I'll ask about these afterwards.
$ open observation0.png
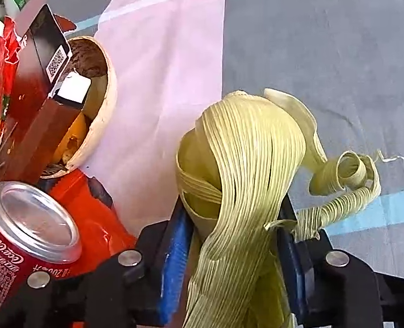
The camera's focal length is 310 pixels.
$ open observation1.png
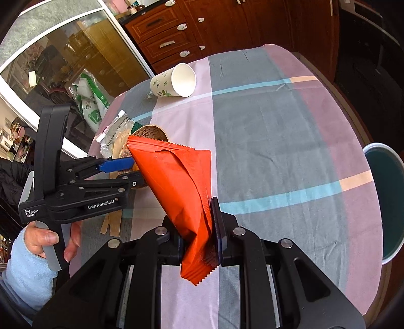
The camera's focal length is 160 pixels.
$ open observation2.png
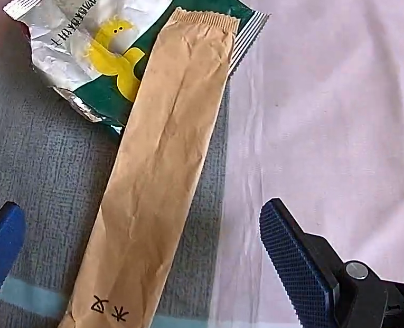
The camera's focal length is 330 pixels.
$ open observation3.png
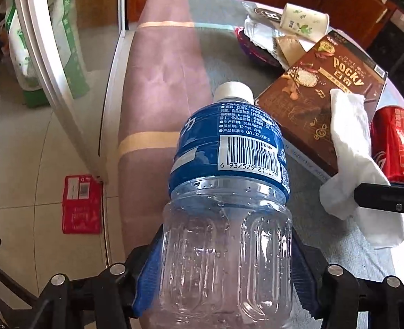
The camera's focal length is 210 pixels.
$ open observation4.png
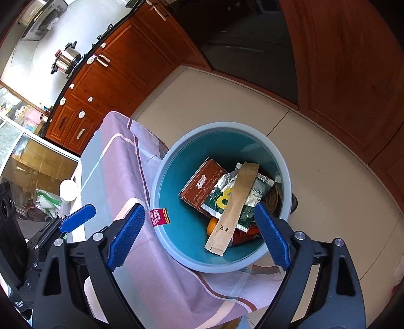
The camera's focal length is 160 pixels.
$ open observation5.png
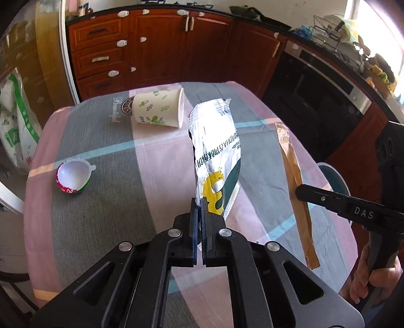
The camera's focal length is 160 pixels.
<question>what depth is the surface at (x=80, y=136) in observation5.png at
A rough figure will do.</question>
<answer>The surface at (x=80, y=136) in observation5.png has a depth from the camera of 22 cm.</answer>
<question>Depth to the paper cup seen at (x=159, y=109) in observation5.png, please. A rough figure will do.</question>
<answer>The z-distance from the camera to the paper cup seen at (x=159, y=109) in observation5.png is 22 cm.</answer>
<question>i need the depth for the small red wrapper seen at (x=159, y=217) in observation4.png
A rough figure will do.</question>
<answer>The range from the camera to the small red wrapper seen at (x=159, y=217) in observation4.png is 24 cm.</answer>
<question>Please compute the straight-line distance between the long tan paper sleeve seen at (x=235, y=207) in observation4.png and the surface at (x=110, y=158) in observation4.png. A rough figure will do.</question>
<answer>Between the long tan paper sleeve seen at (x=235, y=207) in observation4.png and the surface at (x=110, y=158) in observation4.png, the distance is 29 cm.</answer>
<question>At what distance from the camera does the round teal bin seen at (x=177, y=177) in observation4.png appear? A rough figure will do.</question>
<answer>The estimated depth of the round teal bin seen at (x=177, y=177) in observation4.png from the camera is 31 cm.</answer>
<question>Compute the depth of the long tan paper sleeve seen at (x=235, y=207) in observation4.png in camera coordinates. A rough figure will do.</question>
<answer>In camera coordinates, the long tan paper sleeve seen at (x=235, y=207) in observation4.png has a depth of 27 cm.</answer>
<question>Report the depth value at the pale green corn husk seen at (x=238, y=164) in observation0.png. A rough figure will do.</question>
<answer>The estimated depth of the pale green corn husk seen at (x=238, y=164) in observation0.png from the camera is 10 cm.</answer>
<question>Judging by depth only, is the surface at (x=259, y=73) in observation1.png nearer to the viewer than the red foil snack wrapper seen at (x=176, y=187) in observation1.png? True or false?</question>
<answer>False</answer>
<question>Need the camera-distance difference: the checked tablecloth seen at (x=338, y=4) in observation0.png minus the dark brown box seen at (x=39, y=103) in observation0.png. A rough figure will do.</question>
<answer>The front-to-back separation from the dark brown box seen at (x=39, y=103) in observation0.png back to the checked tablecloth seen at (x=338, y=4) in observation0.png is 5 cm.</answer>
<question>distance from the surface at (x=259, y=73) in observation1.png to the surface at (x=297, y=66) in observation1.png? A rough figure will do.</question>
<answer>The surface at (x=259, y=73) in observation1.png and the surface at (x=297, y=66) in observation1.png sit about 10 cm from each other.</answer>
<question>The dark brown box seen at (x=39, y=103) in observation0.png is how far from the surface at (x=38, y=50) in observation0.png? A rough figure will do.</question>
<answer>The surface at (x=38, y=50) in observation0.png and the dark brown box seen at (x=39, y=103) in observation0.png sit about 5 cm from each other.</answer>
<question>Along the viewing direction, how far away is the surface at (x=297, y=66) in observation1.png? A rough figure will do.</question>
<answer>The distance between the camera and the surface at (x=297, y=66) in observation1.png comes out to 24 cm.</answer>
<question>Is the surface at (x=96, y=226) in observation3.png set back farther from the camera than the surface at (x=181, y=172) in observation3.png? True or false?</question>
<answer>True</answer>
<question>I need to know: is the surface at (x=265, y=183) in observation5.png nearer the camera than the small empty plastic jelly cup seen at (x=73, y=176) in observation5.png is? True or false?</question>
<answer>False</answer>
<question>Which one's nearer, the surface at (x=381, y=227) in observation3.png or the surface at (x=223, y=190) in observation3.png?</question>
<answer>Of the surface at (x=381, y=227) in observation3.png and the surface at (x=223, y=190) in observation3.png, the lower depth value goes to the surface at (x=223, y=190) in observation3.png.</answer>
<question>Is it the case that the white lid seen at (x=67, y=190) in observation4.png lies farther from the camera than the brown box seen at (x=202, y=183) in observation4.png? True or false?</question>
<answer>True</answer>
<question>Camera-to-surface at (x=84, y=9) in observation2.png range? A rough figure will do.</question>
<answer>The surface at (x=84, y=9) in observation2.png is at a depth of 15 cm.</answer>
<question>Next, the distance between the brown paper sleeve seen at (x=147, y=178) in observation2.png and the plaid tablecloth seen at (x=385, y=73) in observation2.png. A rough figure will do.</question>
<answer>Taking depth into account, the brown paper sleeve seen at (x=147, y=178) in observation2.png and the plaid tablecloth seen at (x=385, y=73) in observation2.png are 13 cm apart.</answer>
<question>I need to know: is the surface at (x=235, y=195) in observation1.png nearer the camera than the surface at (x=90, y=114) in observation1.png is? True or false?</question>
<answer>True</answer>
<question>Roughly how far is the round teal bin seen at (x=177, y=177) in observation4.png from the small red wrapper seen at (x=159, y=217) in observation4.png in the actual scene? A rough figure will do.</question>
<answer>As the crow flies, the round teal bin seen at (x=177, y=177) in observation4.png to the small red wrapper seen at (x=159, y=217) in observation4.png is 9 cm.</answer>
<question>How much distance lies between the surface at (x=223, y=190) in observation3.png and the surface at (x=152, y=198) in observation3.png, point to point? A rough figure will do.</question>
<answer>A straight line from the surface at (x=223, y=190) in observation3.png to the surface at (x=152, y=198) in observation3.png would be 7 cm long.</answer>
